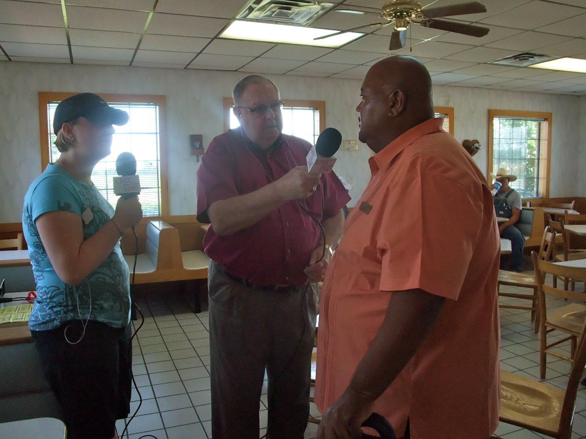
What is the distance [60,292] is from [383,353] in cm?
109

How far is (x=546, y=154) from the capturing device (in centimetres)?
832

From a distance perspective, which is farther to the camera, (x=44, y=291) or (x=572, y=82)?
(x=572, y=82)

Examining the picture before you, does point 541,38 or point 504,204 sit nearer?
point 541,38

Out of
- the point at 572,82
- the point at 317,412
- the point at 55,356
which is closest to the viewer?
the point at 55,356

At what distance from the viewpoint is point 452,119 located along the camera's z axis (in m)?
7.45

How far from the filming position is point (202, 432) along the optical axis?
246 cm

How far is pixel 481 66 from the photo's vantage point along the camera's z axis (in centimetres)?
598

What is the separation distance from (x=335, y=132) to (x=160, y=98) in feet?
16.5

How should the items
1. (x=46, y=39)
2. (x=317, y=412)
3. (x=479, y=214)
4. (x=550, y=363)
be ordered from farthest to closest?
1. (x=46, y=39)
2. (x=550, y=363)
3. (x=317, y=412)
4. (x=479, y=214)

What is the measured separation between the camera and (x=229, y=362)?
63.9 inches

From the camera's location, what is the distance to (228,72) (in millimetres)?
6016

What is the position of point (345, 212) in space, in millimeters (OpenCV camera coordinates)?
(528, -71, 4609)

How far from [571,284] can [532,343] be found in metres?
2.12

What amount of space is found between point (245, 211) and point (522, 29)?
4140mm

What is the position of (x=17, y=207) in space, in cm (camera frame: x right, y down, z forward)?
(-319, -14, 530)

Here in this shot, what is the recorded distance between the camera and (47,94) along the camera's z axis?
5.24m

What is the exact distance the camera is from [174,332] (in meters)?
4.10

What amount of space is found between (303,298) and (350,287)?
69 centimetres

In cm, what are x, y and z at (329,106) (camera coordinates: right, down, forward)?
(53, -163, 662)

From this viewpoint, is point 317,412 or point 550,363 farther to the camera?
point 550,363

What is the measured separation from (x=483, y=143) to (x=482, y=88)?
911 mm

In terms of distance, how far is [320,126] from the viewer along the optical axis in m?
6.57
